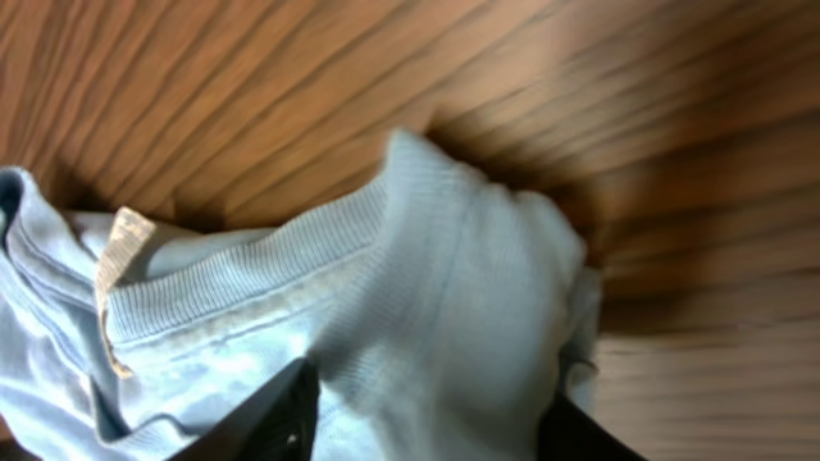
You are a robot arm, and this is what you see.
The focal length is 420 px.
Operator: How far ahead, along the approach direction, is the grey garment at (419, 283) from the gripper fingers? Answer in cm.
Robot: Roughly 0.7 cm ahead of the tips.
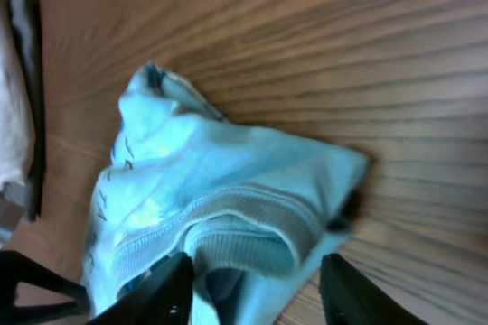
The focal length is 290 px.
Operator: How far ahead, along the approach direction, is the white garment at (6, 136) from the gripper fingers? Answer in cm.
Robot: Roughly 28.0 cm ahead of the tips.
